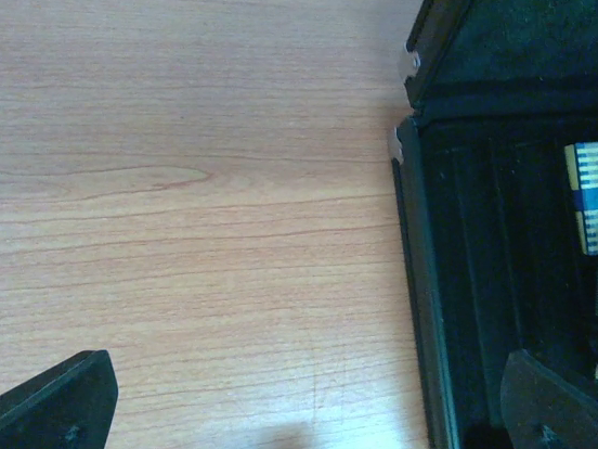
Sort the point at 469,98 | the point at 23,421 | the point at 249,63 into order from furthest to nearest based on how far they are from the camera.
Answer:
the point at 249,63
the point at 469,98
the point at 23,421

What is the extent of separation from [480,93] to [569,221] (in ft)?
0.312

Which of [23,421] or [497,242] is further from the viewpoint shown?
[497,242]

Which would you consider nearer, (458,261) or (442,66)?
(442,66)

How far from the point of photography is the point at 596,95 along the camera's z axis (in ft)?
0.785

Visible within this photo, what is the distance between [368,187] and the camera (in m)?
0.252

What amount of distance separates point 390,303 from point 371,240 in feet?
0.125

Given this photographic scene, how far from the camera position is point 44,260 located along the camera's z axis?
22.2 centimetres

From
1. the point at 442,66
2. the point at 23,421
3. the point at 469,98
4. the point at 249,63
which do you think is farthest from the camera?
the point at 249,63

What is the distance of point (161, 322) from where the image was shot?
227mm

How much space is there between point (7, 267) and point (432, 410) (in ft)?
0.764

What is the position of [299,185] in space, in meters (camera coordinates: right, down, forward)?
(0.000, -0.022, 0.246)

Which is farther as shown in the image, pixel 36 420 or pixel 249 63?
pixel 249 63

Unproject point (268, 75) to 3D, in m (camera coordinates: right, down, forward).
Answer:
(-0.018, -0.088, 0.251)

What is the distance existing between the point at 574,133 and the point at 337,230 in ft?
0.512

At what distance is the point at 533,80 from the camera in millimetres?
228

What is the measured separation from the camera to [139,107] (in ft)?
0.782

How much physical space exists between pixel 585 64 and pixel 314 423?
0.799 feet

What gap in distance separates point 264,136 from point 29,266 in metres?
0.143

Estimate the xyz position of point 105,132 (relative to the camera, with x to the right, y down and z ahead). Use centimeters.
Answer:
(-10.7, -5.0, 23.4)

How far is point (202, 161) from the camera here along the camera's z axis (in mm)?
240

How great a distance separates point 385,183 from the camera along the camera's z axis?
25.4cm

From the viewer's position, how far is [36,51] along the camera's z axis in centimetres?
23.4
